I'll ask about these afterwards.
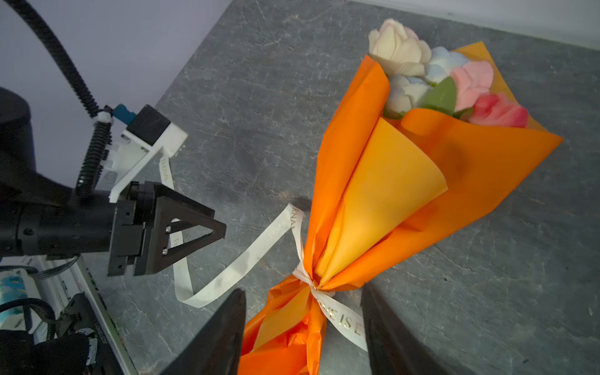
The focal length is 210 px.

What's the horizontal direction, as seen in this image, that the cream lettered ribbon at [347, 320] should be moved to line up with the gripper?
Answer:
Left
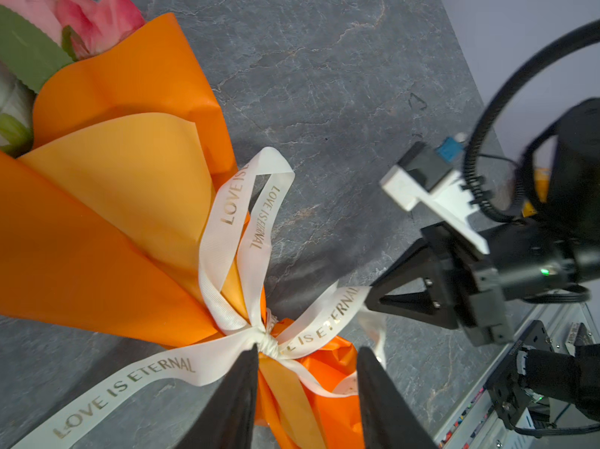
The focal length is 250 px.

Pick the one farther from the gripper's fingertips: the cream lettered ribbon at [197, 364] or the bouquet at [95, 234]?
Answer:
The bouquet
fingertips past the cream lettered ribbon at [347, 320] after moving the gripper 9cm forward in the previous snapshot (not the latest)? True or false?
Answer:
True
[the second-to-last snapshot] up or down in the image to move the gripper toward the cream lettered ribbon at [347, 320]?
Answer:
Down
